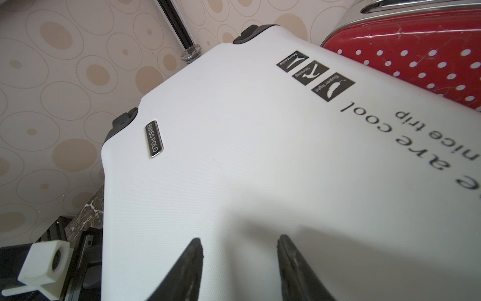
(1) Along the tool's pointing axis, how far past the tip is the red dotted toaster in millimeters?
Solution: Close to 159 mm.
(2) Give the along-axis distance from the fingertip plane to the small black oblong badge. Report lengths in millimeters.
Solution: Still 102 mm.
(3) How far do I need to slide sideways to line up with the small black oblong badge in millimeters?
Solution: 93 mm to the left, roughly.
(4) For the next grasp on the red dotted toaster, shift left or shift right?
Solution: Right, judging by the image.
